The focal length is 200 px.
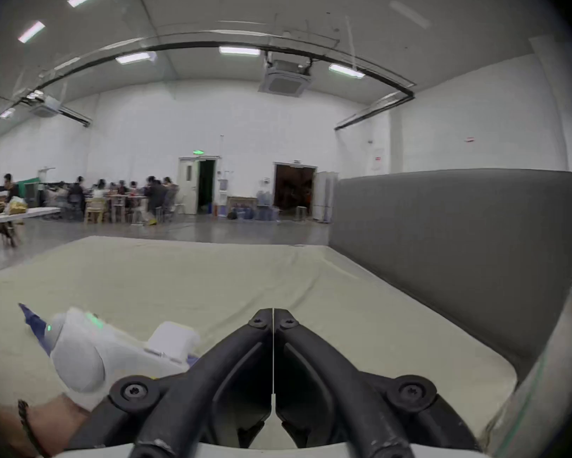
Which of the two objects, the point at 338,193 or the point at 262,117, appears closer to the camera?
the point at 338,193

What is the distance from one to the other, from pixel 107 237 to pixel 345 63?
186.51 inches

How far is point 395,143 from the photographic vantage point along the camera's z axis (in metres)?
6.789

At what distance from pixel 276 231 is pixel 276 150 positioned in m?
3.579

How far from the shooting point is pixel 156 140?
5.754 metres

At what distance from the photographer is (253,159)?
6.824 meters

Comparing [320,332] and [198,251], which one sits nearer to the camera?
[320,332]

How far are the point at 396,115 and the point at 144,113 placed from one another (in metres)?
10.020

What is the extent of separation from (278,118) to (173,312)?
25.161ft

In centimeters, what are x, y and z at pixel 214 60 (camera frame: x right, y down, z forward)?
(-222.4, -547.9, 466.9)

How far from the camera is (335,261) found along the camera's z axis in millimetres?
1137

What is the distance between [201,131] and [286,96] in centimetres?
353.3

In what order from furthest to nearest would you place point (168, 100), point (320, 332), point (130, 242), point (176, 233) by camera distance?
point (168, 100) > point (176, 233) > point (130, 242) > point (320, 332)

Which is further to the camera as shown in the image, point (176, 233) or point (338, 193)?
point (176, 233)

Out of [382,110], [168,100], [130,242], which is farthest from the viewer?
[168,100]

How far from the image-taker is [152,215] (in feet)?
13.789

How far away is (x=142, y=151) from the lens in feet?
18.617

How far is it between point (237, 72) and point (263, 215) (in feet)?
17.346

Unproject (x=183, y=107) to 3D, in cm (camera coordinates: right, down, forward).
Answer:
(-368.1, -444.9, 578.7)

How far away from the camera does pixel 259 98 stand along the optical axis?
642.0cm

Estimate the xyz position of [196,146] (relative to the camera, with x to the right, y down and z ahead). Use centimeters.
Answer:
(-314.6, -293.2, 622.1)

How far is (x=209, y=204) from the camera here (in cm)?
696.9

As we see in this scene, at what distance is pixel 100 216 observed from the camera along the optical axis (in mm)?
3605
